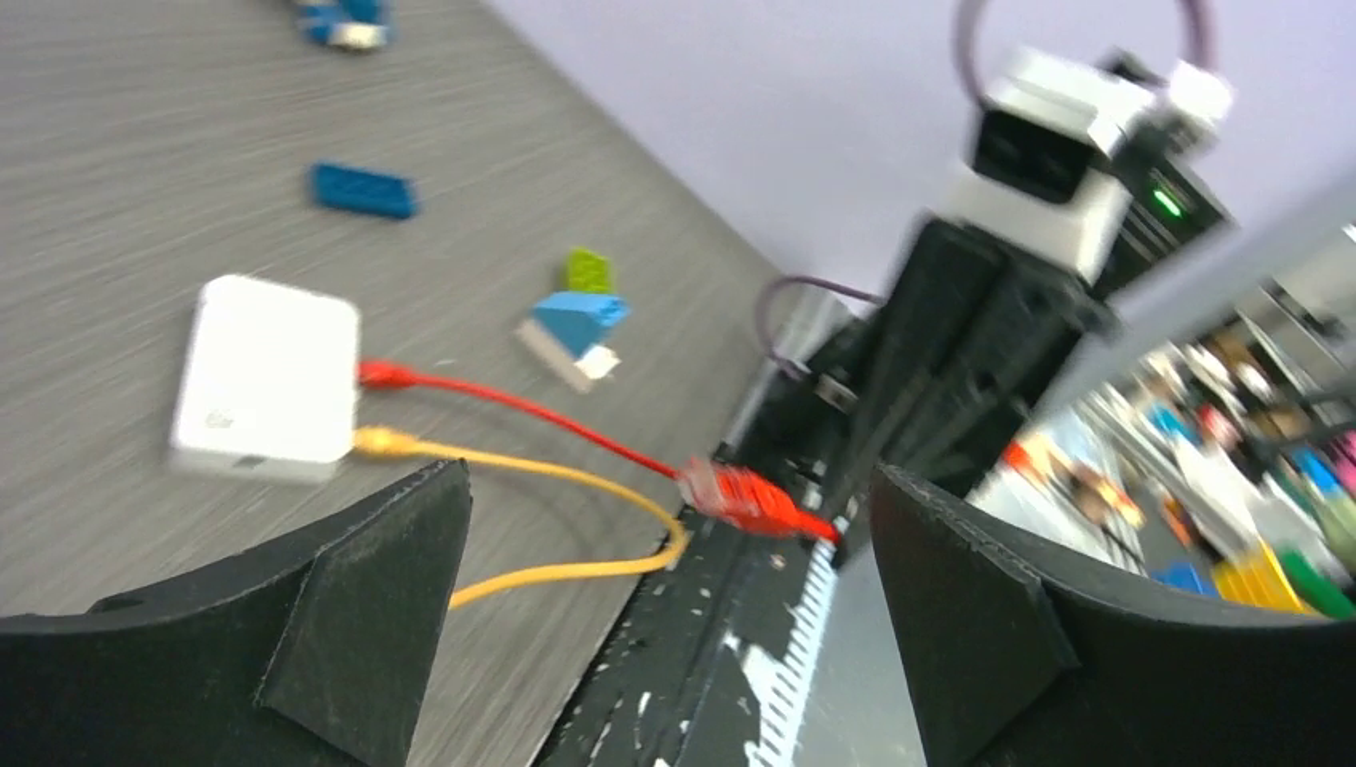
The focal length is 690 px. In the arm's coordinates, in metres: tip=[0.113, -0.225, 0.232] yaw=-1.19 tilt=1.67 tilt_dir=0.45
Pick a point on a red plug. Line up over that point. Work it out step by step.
Red plug: at (726, 491)
Where the gripper would land: (364, 766)
Error right in the image ≈ 0.024 m
Error up in the image ≈ 0.011 m
Image right, in the arm's axes = (cos(yaw), sin(yaw)) = (cos(-1.19), sin(-1.19)) = (0.372, -0.928)
Image up, in the arm's axes = (-sin(yaw), cos(yaw)) = (0.928, 0.372)
Move = error right × image right + error up × image up = 0.024 × (0.372, -0.928) + 0.011 × (0.928, 0.372) = (0.019, -0.018) m
Goal = tip + move = (0.113, -0.225) + (0.019, -0.018) = (0.132, -0.243) m
Length of the move = √(0.019² + (-0.018)²) = 0.026 m
Lined up before the move (within 0.02 m)? 0.026 ≥ 0.02, so no
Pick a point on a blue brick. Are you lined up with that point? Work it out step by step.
Blue brick: at (355, 190)
Where the gripper would land: (364, 766)
Error right in the image ≈ -0.118 m
Error up in the image ≈ 0.323 m
Image right, in the arm's axes = (cos(yaw), sin(yaw)) = (cos(-1.19), sin(-1.19)) = (0.372, -0.928)
Image up, in the arm's axes = (-sin(yaw), cos(yaw)) = (0.928, 0.372)
Move = error right × image right + error up × image up = -0.118 × (0.372, -0.928) + 0.323 × (0.928, 0.372) = (0.256, 0.230) m
Goal = tip + move = (0.113, -0.225) + (0.256, 0.230) = (0.369, 0.005) m
Length of the move = √(0.256² + 0.230²) = 0.344 m
Lined up (within 0.02 m)? 0.344 ≥ 0.02, so no
